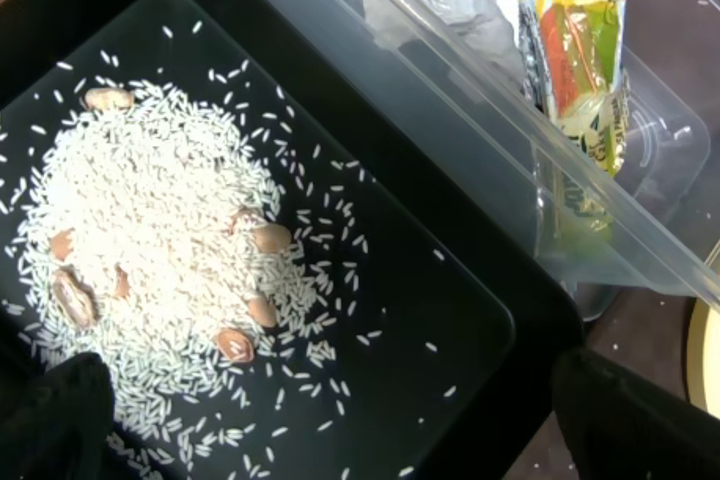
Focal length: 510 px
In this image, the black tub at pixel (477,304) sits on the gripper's right.
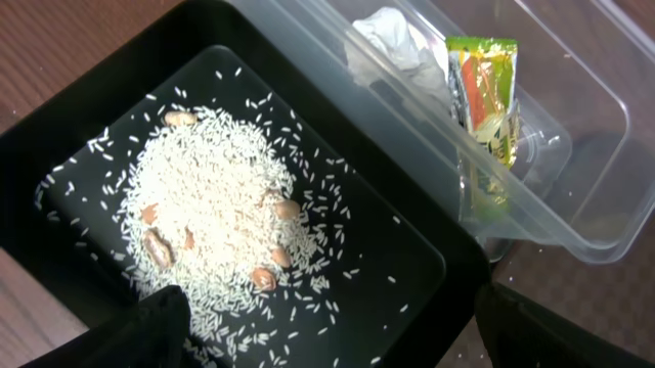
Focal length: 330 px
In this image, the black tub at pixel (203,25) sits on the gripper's left.
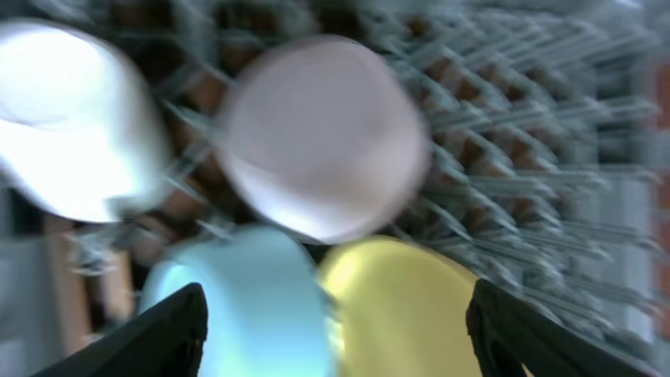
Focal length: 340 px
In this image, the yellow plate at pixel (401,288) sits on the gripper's right.
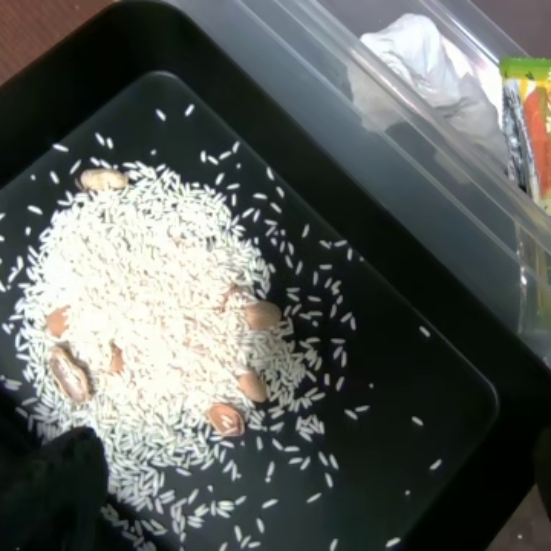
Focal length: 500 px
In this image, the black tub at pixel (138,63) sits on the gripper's left.
